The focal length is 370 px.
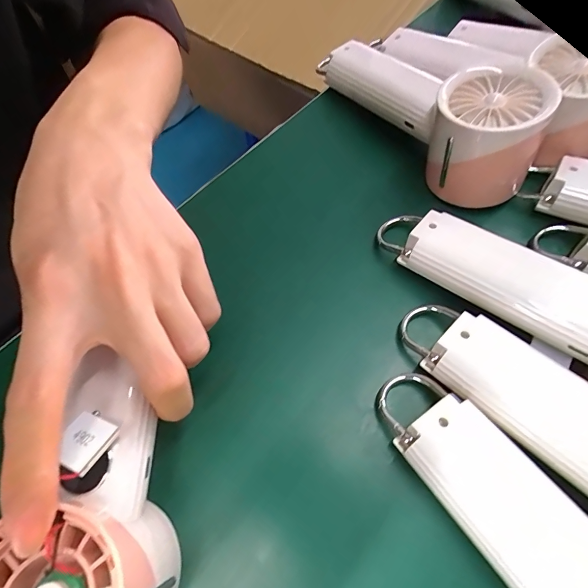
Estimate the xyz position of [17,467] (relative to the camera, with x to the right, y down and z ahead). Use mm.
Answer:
(-93, 58, 123)

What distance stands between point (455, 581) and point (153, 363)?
0.173m

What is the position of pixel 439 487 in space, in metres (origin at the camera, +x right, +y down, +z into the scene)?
(0.063, 0.083, 0.158)

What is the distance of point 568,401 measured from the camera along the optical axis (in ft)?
0.538

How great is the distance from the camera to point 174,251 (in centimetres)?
17.0

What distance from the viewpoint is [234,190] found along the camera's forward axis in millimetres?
523

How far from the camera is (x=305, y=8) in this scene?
0.421 metres

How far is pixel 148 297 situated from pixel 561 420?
186 millimetres

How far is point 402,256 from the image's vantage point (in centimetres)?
22.0

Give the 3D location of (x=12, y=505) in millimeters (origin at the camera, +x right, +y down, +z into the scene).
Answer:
(-93, 70, 122)

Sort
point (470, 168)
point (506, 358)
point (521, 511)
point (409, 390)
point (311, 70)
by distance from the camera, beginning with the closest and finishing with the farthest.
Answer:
1. point (521, 511)
2. point (506, 358)
3. point (409, 390)
4. point (470, 168)
5. point (311, 70)

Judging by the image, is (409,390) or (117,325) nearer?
(117,325)

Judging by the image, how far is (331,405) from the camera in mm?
348

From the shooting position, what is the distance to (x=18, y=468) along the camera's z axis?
0.123 m

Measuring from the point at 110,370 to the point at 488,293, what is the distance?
18.9 cm

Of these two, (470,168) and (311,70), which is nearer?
(470,168)

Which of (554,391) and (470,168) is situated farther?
(470,168)

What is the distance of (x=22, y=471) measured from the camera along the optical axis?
12.3 cm

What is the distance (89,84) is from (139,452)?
0.194 m

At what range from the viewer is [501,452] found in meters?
0.160

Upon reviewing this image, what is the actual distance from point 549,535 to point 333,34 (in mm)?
448

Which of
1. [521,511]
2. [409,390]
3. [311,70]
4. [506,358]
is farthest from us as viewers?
[311,70]
